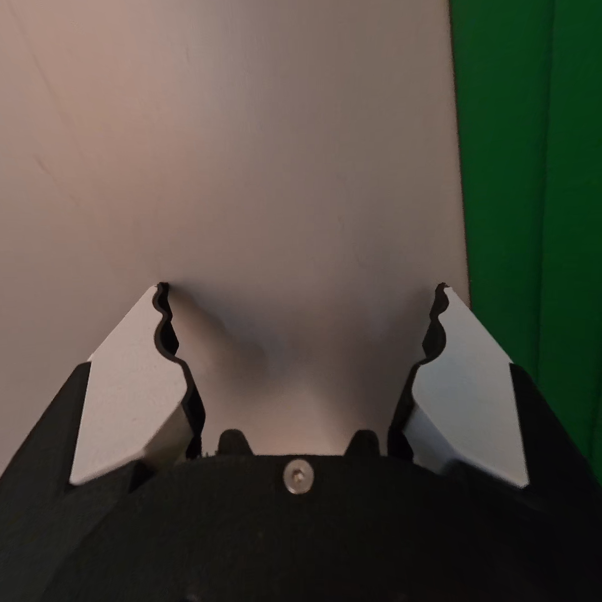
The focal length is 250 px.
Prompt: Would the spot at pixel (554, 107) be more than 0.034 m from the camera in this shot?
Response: yes

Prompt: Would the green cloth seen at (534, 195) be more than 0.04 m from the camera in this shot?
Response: yes

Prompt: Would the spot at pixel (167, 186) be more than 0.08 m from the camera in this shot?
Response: yes

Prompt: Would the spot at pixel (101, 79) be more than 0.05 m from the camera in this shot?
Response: yes

